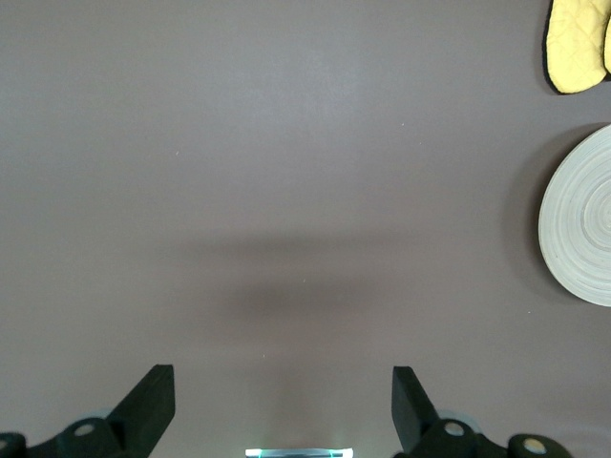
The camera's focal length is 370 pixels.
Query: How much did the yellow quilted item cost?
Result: Can't tell from the photo.
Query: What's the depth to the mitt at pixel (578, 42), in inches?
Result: 20.6
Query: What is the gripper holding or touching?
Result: The gripper isn't holding anything; its two black fingers are open and apart.
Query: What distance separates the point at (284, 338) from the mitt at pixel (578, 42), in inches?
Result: 24.7
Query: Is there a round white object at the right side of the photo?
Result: Yes, a round white object is partly visible at the right edge.
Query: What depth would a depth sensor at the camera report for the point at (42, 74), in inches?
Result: 21.0
